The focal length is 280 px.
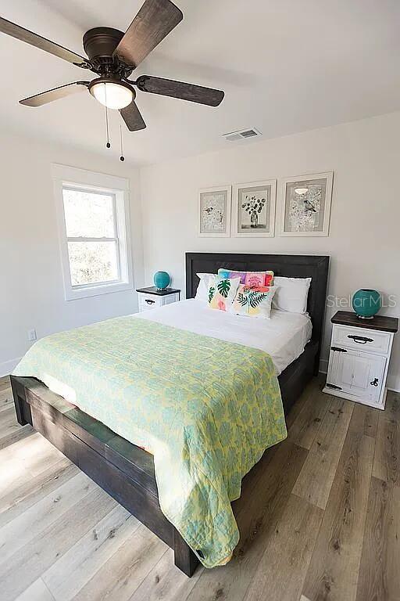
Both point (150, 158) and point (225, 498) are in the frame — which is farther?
point (150, 158)

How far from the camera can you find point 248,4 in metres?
1.32

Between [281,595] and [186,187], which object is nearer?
[281,595]

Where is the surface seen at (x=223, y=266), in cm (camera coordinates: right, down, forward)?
(28, -42, 347)

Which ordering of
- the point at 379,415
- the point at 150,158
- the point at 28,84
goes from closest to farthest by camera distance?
the point at 28,84 → the point at 379,415 → the point at 150,158

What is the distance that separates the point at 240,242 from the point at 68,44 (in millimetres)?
2362

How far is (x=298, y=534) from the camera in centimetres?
141

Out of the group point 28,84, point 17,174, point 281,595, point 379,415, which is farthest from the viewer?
point 17,174

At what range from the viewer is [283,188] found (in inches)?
120

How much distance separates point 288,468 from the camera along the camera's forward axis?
71.4 inches

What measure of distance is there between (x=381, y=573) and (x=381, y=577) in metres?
0.02

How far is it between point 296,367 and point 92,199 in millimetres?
3345

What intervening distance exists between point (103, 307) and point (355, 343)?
3.17 m

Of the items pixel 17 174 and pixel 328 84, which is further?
pixel 17 174

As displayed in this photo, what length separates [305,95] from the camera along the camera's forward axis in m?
2.13

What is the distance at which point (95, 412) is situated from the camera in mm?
1603

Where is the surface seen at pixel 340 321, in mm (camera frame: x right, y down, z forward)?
(1274, 188, 2551)

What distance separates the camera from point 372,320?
2.53m

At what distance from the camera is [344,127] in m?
2.64

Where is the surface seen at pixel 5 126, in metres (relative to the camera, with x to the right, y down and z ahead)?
(-1.85, -1.65, 2.67)

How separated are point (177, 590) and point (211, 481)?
500mm

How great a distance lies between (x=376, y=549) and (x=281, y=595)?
0.54m

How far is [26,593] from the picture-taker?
1.18 metres
